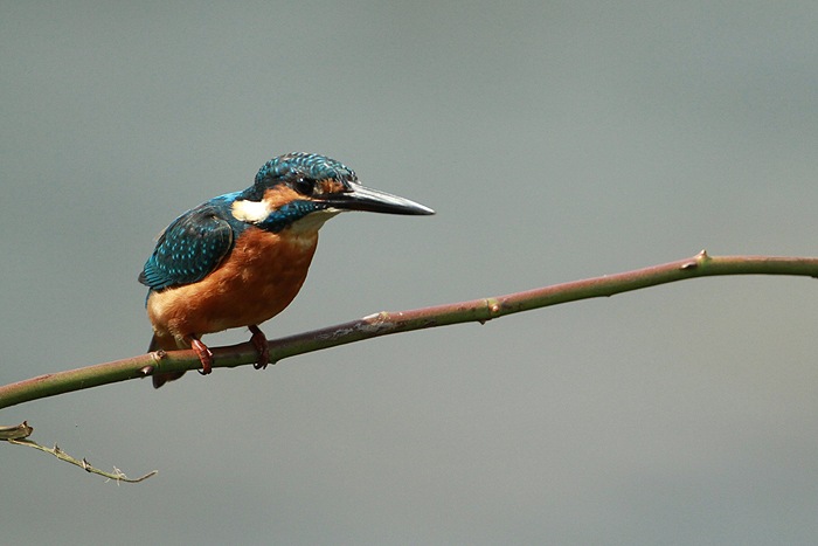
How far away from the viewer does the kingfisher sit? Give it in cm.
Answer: Depth: 48.9 cm.
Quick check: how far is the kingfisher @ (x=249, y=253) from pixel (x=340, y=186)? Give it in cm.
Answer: 5.3 cm or so.
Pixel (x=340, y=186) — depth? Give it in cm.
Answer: I'd estimate 45.2 cm.
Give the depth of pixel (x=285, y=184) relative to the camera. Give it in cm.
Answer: Estimated at 46.3 cm.
